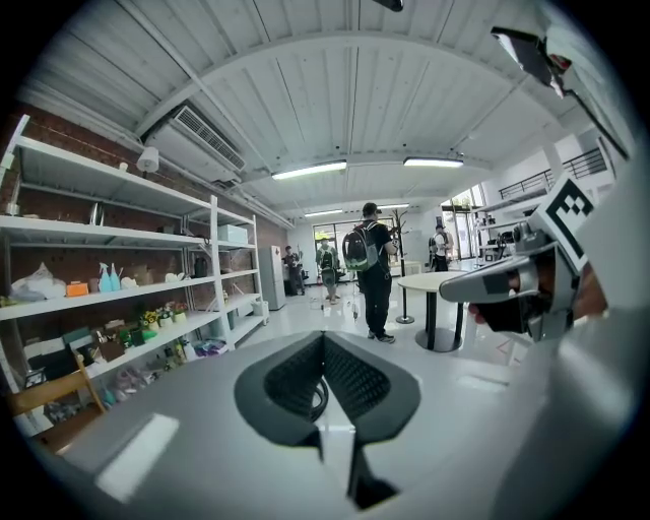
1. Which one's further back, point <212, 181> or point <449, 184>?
point <449, 184>
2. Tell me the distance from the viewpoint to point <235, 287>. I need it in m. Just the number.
2.64
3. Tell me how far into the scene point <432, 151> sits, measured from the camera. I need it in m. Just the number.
2.17
